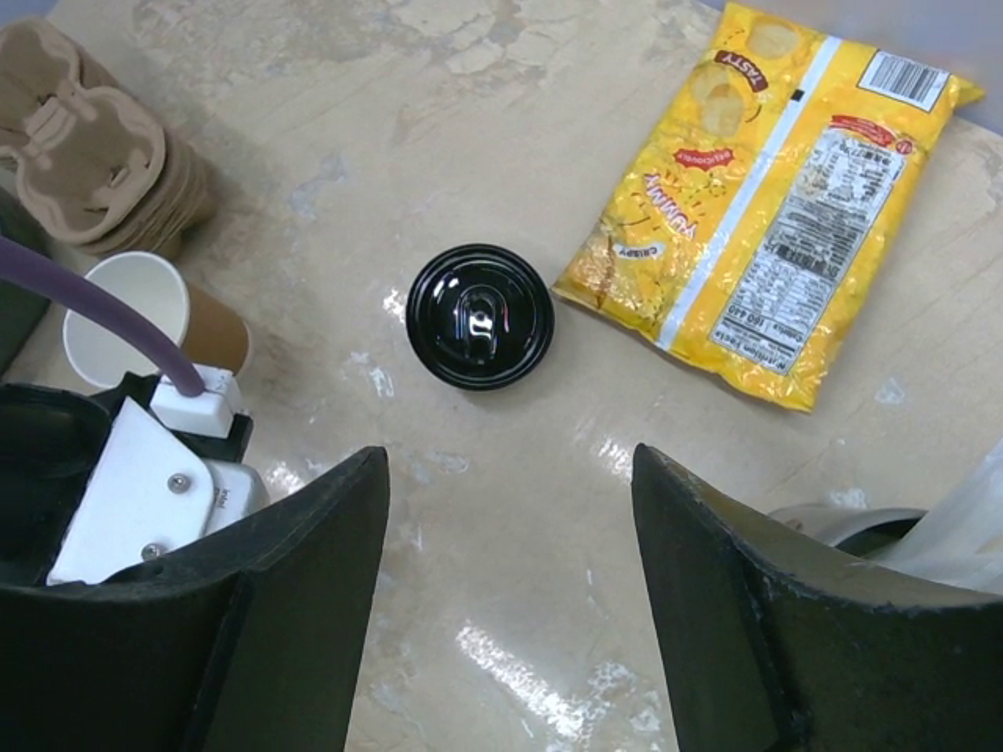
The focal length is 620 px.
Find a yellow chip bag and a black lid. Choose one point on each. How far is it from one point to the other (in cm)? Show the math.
Yellow chip bag: pixel (737, 246), depth ≈ 37.5 cm
Black lid: pixel (478, 301), depth ≈ 38.7 cm
Offset in the image plane ≈ 16.2 cm
Depth offset = 38.7 − 37.5 = 1.2 cm
Straight-line distance = √(offset in the image plane² + depth offset²) = √(16.2² + 1.2²) = 16.2 cm
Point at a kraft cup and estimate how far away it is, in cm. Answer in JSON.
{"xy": [199, 325], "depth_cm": 38.3}
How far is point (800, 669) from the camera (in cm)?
6.2
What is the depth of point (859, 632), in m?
0.051
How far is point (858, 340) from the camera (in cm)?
37.9
